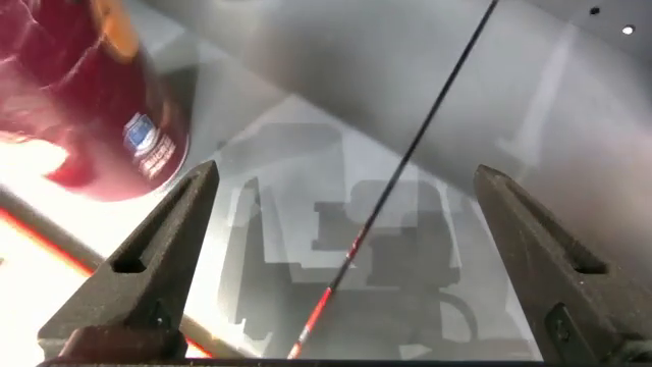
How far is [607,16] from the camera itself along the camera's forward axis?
0.743 ft

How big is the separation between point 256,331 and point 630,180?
243mm

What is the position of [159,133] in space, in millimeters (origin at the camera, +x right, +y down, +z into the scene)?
(-75, -23, 150)

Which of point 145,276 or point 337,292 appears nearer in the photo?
point 145,276

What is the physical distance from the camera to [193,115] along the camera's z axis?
195mm

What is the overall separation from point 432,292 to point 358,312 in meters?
0.04

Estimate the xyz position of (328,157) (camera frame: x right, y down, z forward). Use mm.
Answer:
(2, -15, 195)

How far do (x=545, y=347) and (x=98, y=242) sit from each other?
183 mm

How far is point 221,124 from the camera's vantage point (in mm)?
195

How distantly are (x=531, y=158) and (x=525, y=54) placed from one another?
79mm

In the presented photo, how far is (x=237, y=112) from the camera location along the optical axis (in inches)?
7.84

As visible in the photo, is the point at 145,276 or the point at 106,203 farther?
the point at 106,203

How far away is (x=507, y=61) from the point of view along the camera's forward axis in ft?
0.76

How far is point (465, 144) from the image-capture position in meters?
0.21

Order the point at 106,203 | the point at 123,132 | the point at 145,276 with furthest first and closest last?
the point at 106,203 > the point at 123,132 > the point at 145,276

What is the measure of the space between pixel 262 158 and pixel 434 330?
12.9 centimetres

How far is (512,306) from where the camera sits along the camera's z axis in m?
0.18

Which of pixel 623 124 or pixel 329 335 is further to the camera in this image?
pixel 623 124

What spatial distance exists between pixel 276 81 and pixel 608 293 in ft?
0.62

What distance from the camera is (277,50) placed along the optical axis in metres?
0.22

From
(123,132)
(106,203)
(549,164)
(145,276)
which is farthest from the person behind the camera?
(549,164)

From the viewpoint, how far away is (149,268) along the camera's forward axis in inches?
2.96

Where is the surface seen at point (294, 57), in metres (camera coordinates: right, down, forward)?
(-0.020, -0.082, 0.217)
